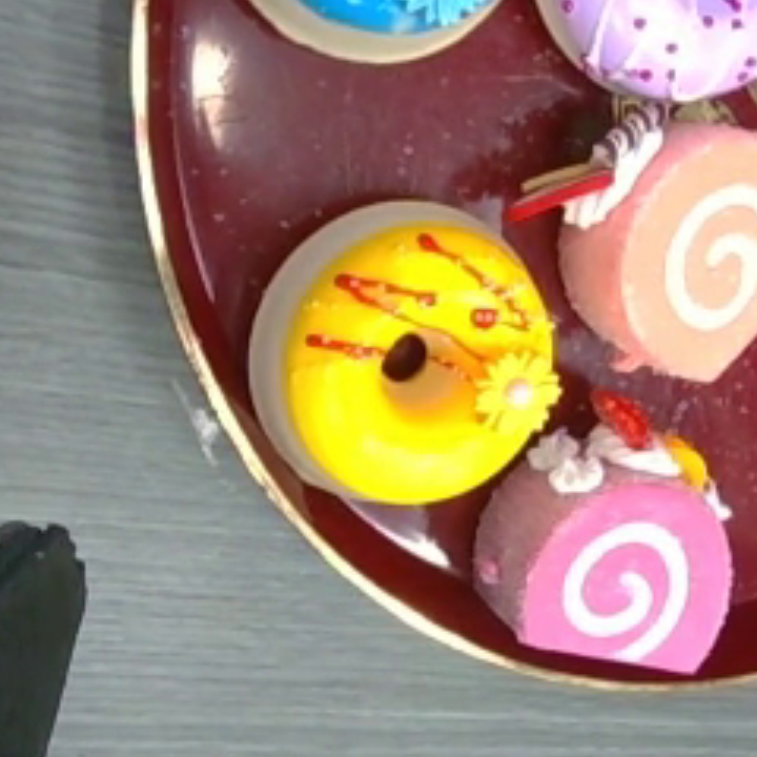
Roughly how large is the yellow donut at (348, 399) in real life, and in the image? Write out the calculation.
Actual size ≈ 6.6 cm
Edges: (263, 424), (534, 289)
Size in the image = √((534 − 263)² + (424 − 289)²) = 303 px
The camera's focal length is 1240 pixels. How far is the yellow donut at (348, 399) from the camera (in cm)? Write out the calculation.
Depth = focal length × actual size / size in the image = 1240 × 6.6 / 303 = 27.0 cm
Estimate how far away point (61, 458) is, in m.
0.277
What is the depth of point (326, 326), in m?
0.256
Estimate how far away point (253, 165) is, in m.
0.271
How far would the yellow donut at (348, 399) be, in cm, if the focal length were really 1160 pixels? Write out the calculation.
Depth = focal length × actual size / size in the image = 1160 × 6.6 / 303 = 25.3 cm
